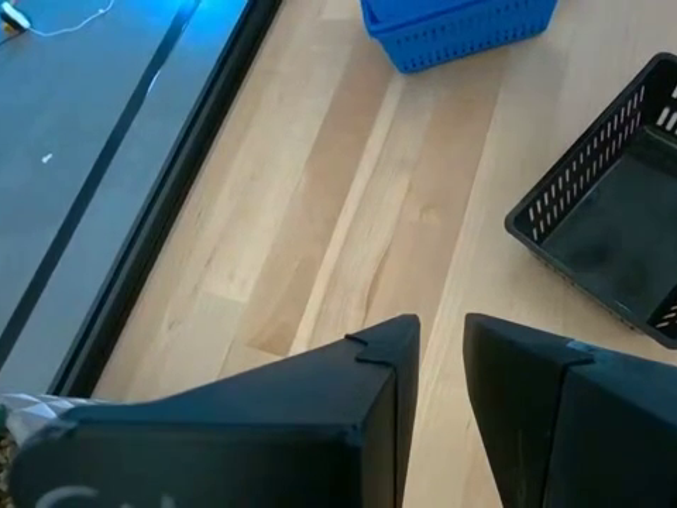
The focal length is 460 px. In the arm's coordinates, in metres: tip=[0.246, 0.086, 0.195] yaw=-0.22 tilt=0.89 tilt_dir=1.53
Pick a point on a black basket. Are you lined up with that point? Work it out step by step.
Black basket: pixel (670, 195)
Where the gripper would land if lowered vertically: (487, 446)
Gap right in the picture: about 0.135 m
Gap up in the picture: about 0.149 m
Picture right, in the arm's axes = (cos(yaw), sin(yaw)) = (cos(-0.22), sin(-0.22)) = (0.976, -0.218)
Picture up, in the arm's axes = (-sin(yaw), cos(yaw)) = (0.218, 0.976)
Move = gap right * picture right + gap up * picture up = 0.135 * (0.976, -0.218) + 0.149 * (0.218, 0.976) = (0.164, 0.116) m
New position = tip + move = (0.246, 0.086) + (0.164, 0.116) = (0.410, 0.202) m
Distance to move = sqrt(0.164^2 + 0.116^2) = 0.201 m
Lined up (within 0.02 m)? 0.201 >= 0.02, so no
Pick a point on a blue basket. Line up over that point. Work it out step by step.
Blue basket: pixel (429, 34)
Where the gripper would land if lowered vertically: (487, 446)
Gap right in the picture: about -0.013 m
Gap up in the picture: about 0.282 m
Picture right, in the arm's axes = (cos(yaw), sin(yaw)) = (cos(-0.22), sin(-0.22)) = (0.976, -0.218)
Picture up, in the arm's axes = (-sin(yaw), cos(yaw)) = (0.218, 0.976)
Move = gap right * picture right + gap up * picture up = -0.013 * (0.976, -0.218) + 0.282 * (0.218, 0.976) = (0.049, 0.278) m
New position = tip + move = (0.246, 0.086) + (0.049, 0.278) = (0.295, 0.364) m
Distance to move = sqrt(0.049^2 + 0.278^2) = 0.282 m
Lined up already (within 0.02 m)? 0.282 >= 0.02, so no
